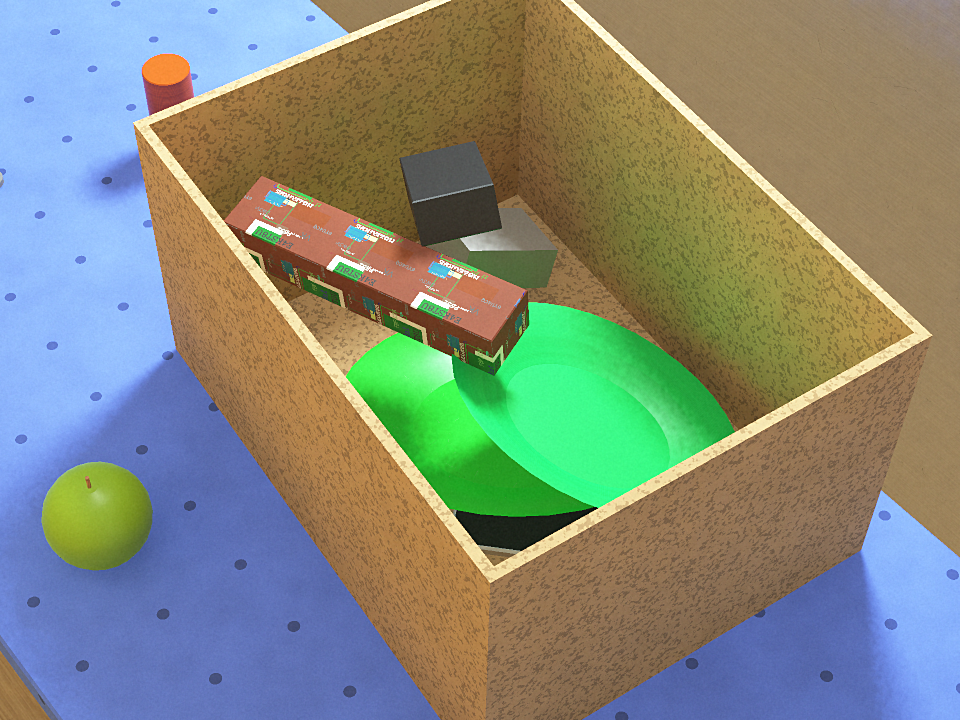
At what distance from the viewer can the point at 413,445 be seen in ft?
3.81

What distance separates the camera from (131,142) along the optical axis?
1391 millimetres

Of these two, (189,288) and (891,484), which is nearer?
(189,288)

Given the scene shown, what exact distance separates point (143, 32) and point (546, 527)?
60.3 cm

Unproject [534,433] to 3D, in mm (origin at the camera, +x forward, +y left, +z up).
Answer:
(1076, -34, -45)

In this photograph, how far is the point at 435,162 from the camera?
3.709 feet

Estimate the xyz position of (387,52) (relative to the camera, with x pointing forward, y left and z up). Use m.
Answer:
(1.165, 0.062, 0.205)

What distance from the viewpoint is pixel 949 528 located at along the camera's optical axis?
1.62m

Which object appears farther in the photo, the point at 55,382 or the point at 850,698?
the point at 55,382

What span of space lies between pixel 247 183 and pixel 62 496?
242 millimetres

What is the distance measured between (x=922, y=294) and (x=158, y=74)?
0.66 meters

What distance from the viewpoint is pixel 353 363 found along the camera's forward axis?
1.25 m

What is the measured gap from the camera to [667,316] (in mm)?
1232

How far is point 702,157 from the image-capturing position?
3.609 feet

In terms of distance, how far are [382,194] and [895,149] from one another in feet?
1.44

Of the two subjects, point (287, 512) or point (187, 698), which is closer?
point (187, 698)

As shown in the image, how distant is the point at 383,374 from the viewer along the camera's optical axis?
1.21 metres

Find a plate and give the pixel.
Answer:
(591,405)
